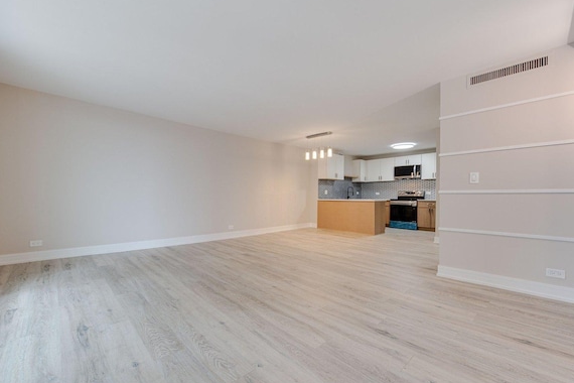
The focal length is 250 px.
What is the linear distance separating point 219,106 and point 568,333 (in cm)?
472

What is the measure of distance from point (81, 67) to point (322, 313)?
3871mm

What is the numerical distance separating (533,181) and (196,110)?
4730 millimetres

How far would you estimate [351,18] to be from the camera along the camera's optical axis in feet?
7.31

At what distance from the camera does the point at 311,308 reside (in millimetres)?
2216

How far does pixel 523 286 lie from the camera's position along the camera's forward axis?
2.74m

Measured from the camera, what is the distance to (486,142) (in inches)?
120

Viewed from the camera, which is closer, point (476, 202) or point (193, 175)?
point (476, 202)

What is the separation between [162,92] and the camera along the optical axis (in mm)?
3648

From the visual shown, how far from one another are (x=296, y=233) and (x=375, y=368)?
5.34 m

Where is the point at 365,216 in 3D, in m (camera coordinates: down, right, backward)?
(0.69, 2.09, -6.84)

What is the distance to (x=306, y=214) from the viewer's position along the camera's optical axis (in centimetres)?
806

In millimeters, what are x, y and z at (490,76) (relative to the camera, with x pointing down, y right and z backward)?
(-1321, 2338, -3050)

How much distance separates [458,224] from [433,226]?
472 cm

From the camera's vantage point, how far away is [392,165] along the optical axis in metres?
8.78

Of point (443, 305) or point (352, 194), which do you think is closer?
point (443, 305)

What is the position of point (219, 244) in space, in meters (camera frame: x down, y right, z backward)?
(1.13, -1.46, -5.13)

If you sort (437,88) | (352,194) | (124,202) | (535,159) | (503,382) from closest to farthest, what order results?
(503,382) < (535,159) < (437,88) < (124,202) < (352,194)

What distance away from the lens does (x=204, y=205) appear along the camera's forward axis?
216 inches

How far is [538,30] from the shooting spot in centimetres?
244

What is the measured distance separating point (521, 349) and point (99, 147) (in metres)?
5.68

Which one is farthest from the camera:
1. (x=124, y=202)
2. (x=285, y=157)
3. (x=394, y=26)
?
(x=285, y=157)

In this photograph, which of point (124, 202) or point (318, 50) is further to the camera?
point (124, 202)
